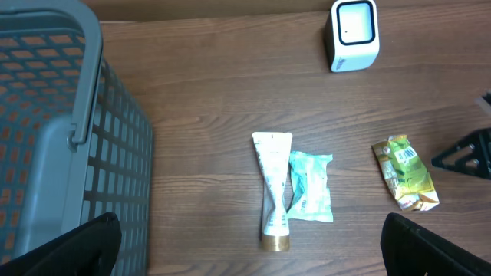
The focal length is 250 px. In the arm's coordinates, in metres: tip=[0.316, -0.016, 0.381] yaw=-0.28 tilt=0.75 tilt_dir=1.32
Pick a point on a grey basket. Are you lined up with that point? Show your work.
Grey basket: pixel (77, 136)
Where the gripper would land if lowered vertically: (249, 216)
Gap right in the image ~ -0.157 m
Gap up in the image ~ 0.070 m
Image right, in the arm's axes = (cos(yaw), sin(yaw)) = (cos(-0.28), sin(-0.28)) = (0.961, -0.276)
Image up, in the arm's axes = (-sin(yaw), cos(yaw)) = (0.276, 0.961)
Move = gap right * image right + gap up * image up = -0.157 * (0.961, -0.276) + 0.070 * (0.276, 0.961) = (-0.132, 0.111) m
Target = tip + move = (0.316, -0.016) + (-0.132, 0.111) = (0.184, 0.095) m
Distance to move = sqrt((-0.132)**2 + 0.111**2) = 0.172 m
Lined up (within 0.02 m)? 0.172 >= 0.02, so no
